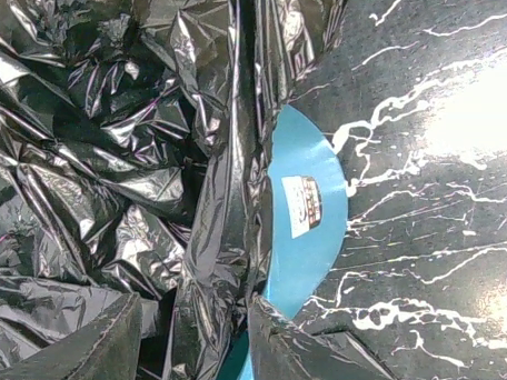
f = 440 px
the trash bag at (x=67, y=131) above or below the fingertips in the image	Above.
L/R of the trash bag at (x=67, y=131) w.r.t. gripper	Left.
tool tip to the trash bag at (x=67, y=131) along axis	7.6cm.
